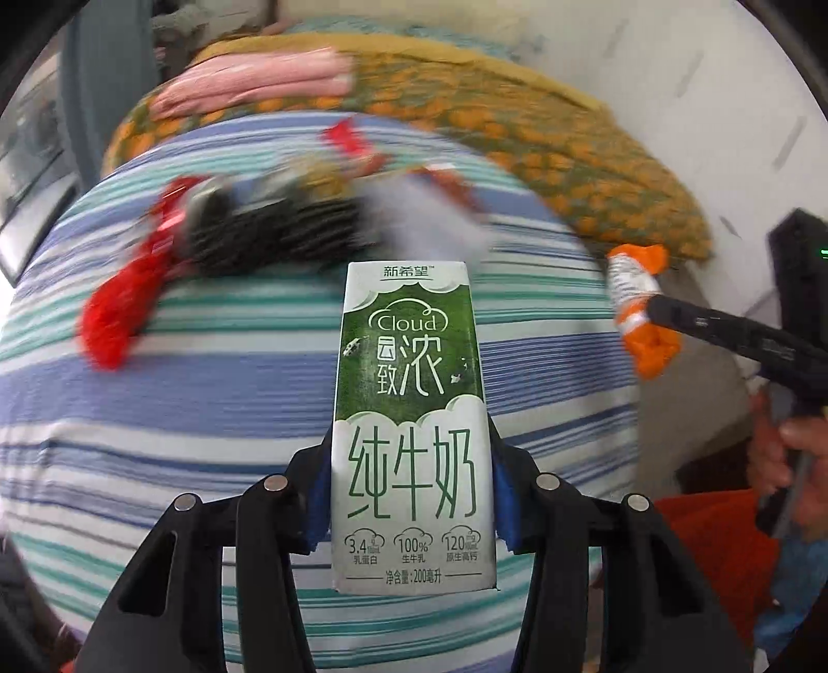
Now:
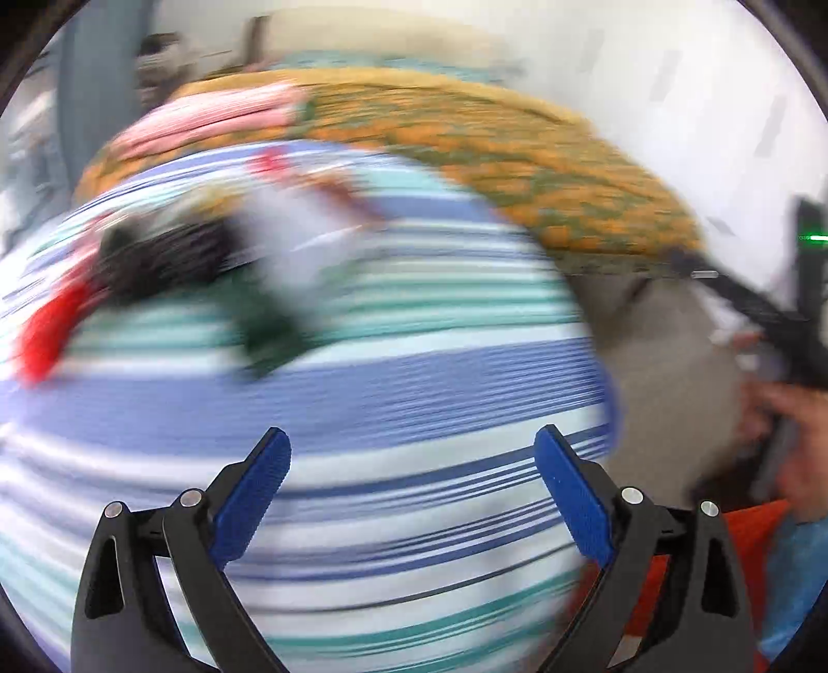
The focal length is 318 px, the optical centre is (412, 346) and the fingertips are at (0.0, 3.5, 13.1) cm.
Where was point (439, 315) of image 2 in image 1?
[536, 306]
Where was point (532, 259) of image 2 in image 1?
[590, 260]
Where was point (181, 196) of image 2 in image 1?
[275, 166]
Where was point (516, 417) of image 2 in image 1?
[590, 390]
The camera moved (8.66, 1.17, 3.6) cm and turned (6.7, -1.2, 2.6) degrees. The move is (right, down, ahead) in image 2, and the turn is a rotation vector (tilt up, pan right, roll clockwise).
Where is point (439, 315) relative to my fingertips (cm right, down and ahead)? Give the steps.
Same point in image 1: (536, 306)
Lens distortion: too large to triangulate
Estimated depth ≈ 20.6 cm
Right of the camera = (x − centre x) × depth ÷ focal length = (439 − 412) × 20.6 ÷ 318 = 1.7 cm
Down from the camera = (y − centre y) × depth ÷ focal length = (315 − 346) × 20.6 ÷ 318 = -2.0 cm
From the fingertips = (right, down, depth) − fingertips = (1.7, -2.0, 20.6) − (0.0, 3.5, 13.1) = (1.7, -5.5, 7.5) cm
If I closed now, would that point be between the fingertips? no
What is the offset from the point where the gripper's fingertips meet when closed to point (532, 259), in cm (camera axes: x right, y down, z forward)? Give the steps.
Same point in image 1: (590, 260)
Lens distortion: too large to triangulate
Estimated depth ≈ 27.5 cm
Right of the camera ≈ 11.2 cm
Down from the camera ≈ -8.2 cm
From the fingertips = (right, down, depth) − fingertips = (11.2, -8.2, 27.5) − (0.0, 3.5, 13.1) = (11.2, -11.7, 14.4) cm
If I closed now, would that point be between the fingertips? no
